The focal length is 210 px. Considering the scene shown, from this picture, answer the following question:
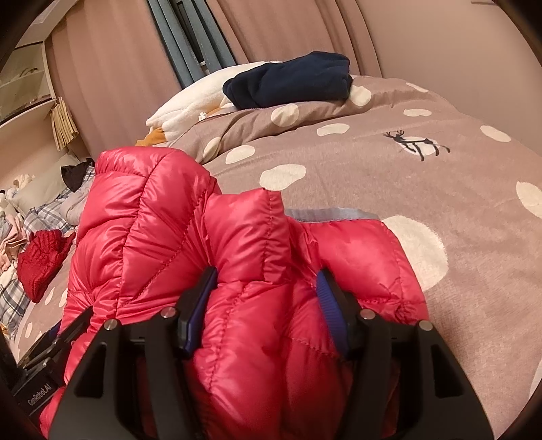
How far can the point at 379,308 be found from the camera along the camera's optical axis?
8.4 cm

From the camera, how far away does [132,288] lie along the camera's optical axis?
85 mm

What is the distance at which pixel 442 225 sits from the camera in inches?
4.82

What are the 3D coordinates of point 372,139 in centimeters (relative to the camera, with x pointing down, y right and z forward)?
(-12.0, 14.9, 26.3)

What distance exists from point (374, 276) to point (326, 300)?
1.10 inches

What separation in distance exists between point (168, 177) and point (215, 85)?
0.616m

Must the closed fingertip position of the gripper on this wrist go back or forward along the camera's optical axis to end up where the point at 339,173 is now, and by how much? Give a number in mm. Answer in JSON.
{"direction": "forward", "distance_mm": 98}

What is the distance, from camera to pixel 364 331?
0.064 meters

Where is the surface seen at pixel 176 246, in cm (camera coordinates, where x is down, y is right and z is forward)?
(1.3, -5.0, 10.3)

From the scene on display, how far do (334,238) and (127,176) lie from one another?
0.129 meters

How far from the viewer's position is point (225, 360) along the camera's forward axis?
60mm

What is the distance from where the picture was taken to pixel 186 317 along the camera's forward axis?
70 mm

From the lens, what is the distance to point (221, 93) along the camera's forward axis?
552 mm

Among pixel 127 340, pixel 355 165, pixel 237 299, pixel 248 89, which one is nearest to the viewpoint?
pixel 127 340

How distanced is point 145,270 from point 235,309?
52mm

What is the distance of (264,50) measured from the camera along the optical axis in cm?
89.9

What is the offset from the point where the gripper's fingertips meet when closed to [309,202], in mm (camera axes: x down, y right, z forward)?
(-55, 37, 77)

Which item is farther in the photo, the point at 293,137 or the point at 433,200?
the point at 293,137

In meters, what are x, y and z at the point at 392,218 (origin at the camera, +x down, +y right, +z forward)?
(-0.002, 0.100, 0.150)

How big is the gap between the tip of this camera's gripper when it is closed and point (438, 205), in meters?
0.153

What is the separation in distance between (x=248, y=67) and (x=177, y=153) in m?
0.692

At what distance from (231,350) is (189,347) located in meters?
0.016

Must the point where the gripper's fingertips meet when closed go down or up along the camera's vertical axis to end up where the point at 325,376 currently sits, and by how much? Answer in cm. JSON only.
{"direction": "down", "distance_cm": 3.1}

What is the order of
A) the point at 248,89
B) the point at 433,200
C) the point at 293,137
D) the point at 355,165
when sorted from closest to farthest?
1. the point at 433,200
2. the point at 355,165
3. the point at 293,137
4. the point at 248,89

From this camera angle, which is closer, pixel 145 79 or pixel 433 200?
pixel 433 200

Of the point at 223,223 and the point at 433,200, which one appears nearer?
the point at 223,223

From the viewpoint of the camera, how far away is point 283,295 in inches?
3.73
